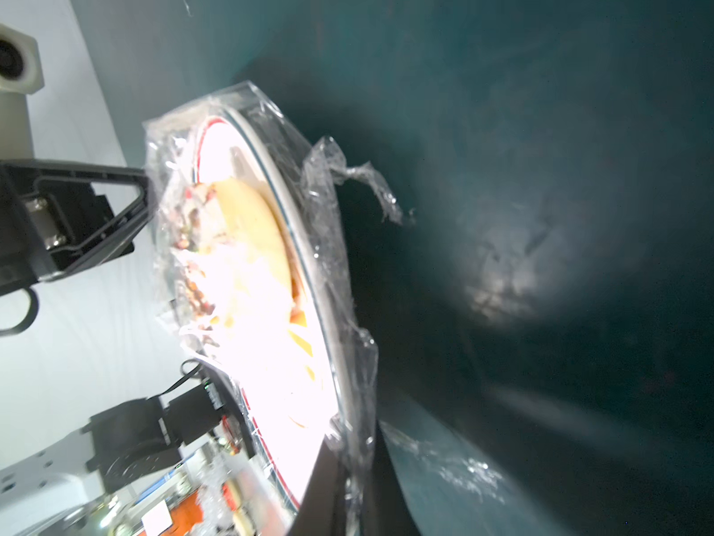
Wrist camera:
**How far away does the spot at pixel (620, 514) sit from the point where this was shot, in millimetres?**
66 millimetres

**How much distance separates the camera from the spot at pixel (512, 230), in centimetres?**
6.4 centimetres

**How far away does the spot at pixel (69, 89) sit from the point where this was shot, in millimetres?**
454 millimetres

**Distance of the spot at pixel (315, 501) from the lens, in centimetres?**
6.3 centimetres

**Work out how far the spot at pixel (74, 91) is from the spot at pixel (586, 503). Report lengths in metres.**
0.714 metres

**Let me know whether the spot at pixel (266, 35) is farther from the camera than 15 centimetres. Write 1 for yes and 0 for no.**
0

